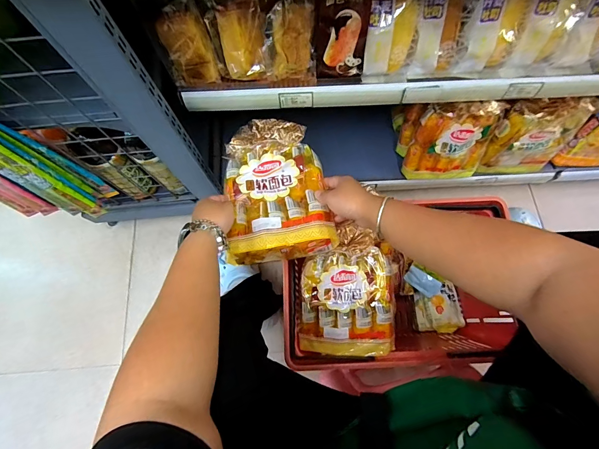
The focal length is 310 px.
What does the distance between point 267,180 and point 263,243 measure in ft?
0.389

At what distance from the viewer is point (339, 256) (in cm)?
59.8

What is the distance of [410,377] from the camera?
0.618m

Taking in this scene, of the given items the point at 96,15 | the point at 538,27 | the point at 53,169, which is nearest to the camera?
the point at 96,15

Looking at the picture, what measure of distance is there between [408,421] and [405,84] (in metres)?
0.526

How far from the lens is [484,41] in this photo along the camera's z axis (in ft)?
1.631

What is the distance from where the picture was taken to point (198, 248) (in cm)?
39.2

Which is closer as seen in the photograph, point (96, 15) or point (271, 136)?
point (96, 15)

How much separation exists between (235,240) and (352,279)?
0.788 feet

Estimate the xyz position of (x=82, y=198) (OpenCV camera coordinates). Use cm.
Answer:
(-44.6, -5.2, 65.1)

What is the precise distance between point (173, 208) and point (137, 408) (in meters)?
0.687

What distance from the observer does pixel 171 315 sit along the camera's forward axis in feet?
1.023

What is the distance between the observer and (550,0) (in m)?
0.468

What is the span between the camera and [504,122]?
681 millimetres

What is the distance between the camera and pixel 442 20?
19.37 inches

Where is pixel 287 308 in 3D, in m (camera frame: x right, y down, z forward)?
(-0.023, 0.166, 0.608)

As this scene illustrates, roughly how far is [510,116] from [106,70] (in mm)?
765

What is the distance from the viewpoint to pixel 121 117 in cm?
49.6

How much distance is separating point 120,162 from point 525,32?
2.673ft

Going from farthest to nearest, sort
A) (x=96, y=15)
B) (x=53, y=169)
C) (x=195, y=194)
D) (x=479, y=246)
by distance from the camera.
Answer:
(x=195, y=194)
(x=53, y=169)
(x=96, y=15)
(x=479, y=246)

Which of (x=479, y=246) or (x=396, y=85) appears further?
(x=396, y=85)

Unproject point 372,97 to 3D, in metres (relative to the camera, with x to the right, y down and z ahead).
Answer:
(0.137, -0.239, 0.579)

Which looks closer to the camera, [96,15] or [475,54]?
[96,15]
